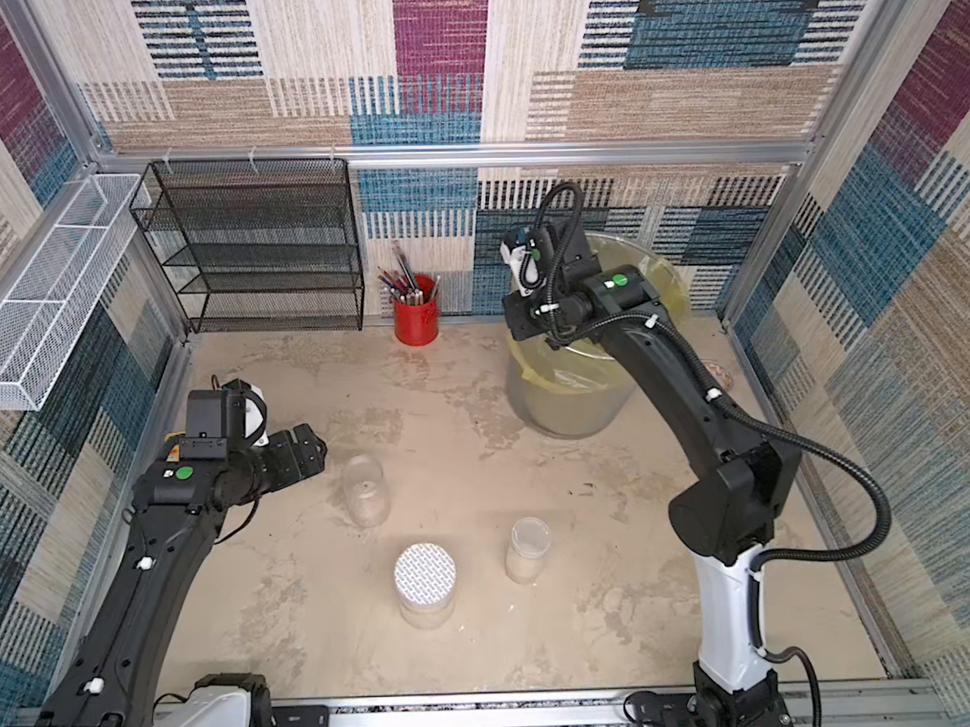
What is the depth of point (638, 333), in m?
0.585
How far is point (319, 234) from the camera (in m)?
1.113
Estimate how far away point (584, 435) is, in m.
1.044
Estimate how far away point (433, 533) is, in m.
0.943
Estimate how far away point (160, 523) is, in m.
0.509
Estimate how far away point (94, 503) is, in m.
0.954
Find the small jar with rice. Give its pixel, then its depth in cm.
(526, 561), 84.9 cm
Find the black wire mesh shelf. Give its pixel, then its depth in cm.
(253, 245), 112.4 cm
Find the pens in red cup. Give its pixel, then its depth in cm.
(400, 287), 114.2 cm
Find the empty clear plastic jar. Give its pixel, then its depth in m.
(368, 503), 0.916 m
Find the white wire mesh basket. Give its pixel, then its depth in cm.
(105, 212), 93.7 cm
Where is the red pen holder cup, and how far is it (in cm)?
(415, 324), 116.0 cm
